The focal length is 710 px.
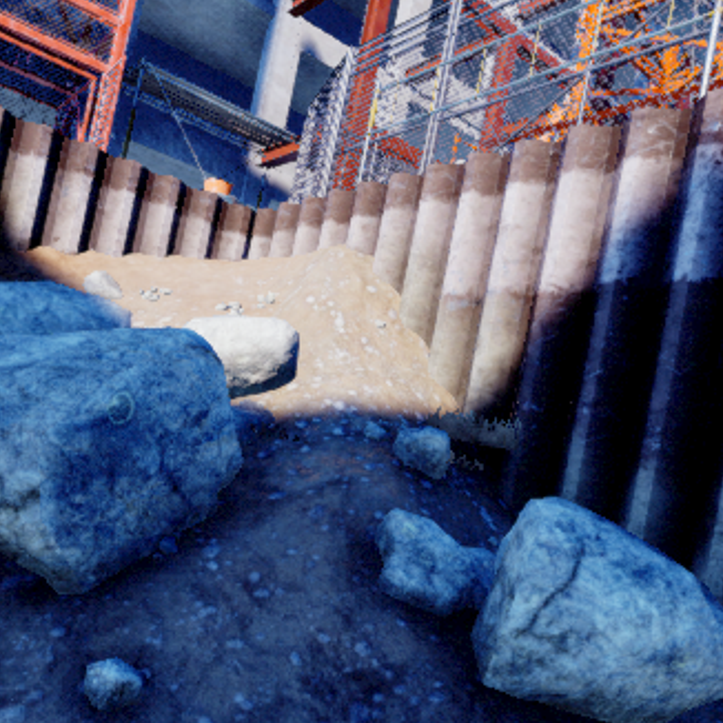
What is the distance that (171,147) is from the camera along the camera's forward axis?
1672 centimetres

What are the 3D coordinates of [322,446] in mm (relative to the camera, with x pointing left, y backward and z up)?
(258, -4447, -549)

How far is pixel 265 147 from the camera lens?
715 inches

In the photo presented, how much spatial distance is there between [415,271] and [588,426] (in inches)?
91.7

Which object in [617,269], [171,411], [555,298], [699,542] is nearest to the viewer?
[171,411]

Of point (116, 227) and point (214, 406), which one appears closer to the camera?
point (214, 406)

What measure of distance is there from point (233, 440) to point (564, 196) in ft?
10.6

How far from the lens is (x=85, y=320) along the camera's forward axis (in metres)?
5.14

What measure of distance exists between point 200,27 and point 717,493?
1937 cm

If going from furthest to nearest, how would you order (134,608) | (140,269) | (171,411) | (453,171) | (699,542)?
1. (140,269)
2. (453,171)
3. (699,542)
4. (171,411)
5. (134,608)

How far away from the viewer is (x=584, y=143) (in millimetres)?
5482

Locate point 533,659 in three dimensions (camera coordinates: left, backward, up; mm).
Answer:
(-631, -2625, -1115)

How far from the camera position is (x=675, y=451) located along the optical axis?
176 inches

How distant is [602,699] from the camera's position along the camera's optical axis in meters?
2.68

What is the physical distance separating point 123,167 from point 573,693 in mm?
7309

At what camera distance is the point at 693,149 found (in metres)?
4.84

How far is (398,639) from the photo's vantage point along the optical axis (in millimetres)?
2933

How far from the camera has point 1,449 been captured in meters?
2.75

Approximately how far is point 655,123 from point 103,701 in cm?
486

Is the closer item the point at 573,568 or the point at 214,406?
the point at 573,568

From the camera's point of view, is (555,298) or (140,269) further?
(140,269)

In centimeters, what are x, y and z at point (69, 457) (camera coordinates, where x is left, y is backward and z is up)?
(121, -284, -40)

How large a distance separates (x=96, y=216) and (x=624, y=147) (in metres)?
5.53
